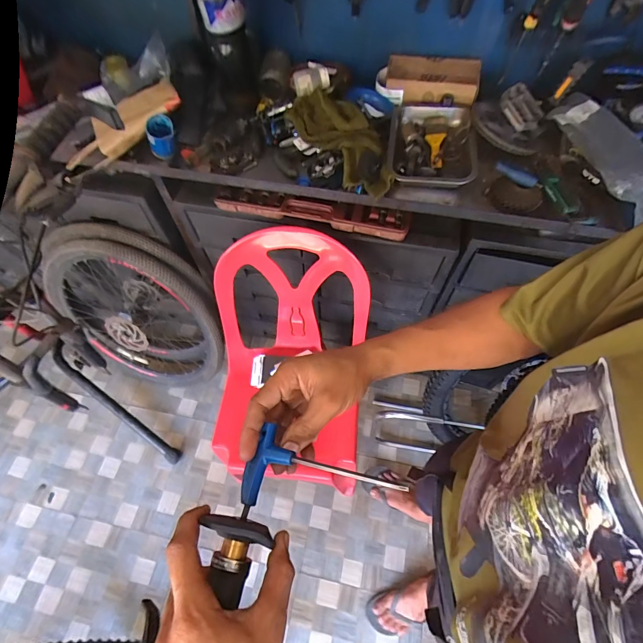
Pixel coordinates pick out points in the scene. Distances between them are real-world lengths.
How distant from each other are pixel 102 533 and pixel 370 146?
1472mm

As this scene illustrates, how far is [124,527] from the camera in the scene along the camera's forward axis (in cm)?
124.5

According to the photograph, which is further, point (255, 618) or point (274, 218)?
point (274, 218)

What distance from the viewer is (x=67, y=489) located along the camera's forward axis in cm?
130.8

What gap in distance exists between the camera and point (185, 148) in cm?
84.0

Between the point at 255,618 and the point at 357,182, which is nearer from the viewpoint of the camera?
the point at 255,618

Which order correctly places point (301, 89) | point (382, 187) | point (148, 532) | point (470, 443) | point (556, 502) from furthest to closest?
point (148, 532) → point (301, 89) → point (382, 187) → point (470, 443) → point (556, 502)

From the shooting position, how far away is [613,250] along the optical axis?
29.4cm

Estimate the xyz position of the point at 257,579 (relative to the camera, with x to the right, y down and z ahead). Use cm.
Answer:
(-21.2, 84.8, 118.4)

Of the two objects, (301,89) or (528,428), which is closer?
(528,428)

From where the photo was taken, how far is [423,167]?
0.754 m

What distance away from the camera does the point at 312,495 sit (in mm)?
1288

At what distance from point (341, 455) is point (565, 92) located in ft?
3.371

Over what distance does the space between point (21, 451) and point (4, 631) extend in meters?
0.558

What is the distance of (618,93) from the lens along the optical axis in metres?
0.836

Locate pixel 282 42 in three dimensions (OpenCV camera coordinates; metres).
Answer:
(-0.101, -0.731, 0.946)

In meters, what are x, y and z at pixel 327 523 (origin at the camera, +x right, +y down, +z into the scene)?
(0.020, 0.683, 1.221)

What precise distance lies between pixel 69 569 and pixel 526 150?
5.904ft

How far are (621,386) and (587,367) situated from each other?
4.5cm

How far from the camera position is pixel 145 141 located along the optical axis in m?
0.802

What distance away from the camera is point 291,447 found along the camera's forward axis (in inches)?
13.03

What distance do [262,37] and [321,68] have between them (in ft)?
0.739

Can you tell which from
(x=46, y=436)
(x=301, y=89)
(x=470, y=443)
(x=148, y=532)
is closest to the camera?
(x=470, y=443)
